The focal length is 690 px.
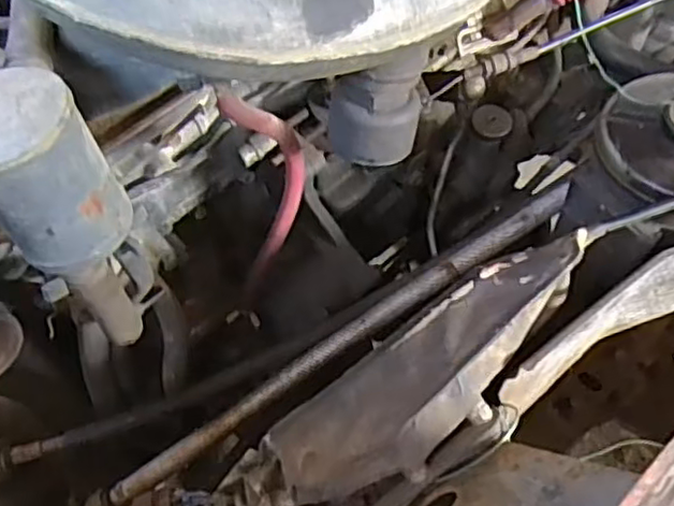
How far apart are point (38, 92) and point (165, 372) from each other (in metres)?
0.275

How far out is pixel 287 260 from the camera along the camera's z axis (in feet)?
1.802

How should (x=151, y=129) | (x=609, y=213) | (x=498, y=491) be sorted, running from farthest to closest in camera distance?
(x=151, y=129) → (x=609, y=213) → (x=498, y=491)

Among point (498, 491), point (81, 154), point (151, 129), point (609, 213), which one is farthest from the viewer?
point (151, 129)

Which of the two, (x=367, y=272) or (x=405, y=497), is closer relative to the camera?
(x=405, y=497)

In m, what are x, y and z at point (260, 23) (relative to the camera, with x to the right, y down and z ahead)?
(-0.033, -0.099, 0.294)

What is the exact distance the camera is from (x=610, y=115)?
1.497 feet

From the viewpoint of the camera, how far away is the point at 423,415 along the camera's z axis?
0.376 meters

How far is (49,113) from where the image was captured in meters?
0.297

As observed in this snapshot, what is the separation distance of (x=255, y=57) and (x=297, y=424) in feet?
0.679

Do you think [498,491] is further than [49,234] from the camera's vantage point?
Yes

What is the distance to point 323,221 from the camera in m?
0.558

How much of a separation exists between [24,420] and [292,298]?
22.6 cm

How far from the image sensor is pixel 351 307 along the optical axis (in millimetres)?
544

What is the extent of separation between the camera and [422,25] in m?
0.334

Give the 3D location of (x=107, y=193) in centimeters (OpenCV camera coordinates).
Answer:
(-11.6, -3.0, 34.3)

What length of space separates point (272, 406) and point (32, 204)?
0.865ft

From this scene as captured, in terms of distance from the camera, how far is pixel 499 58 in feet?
1.622

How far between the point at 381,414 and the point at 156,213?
0.980ft

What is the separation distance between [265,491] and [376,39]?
0.246 meters

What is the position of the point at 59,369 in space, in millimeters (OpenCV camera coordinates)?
(-225, 94, 551)

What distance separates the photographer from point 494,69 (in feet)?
1.628

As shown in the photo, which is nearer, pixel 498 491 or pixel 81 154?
pixel 81 154
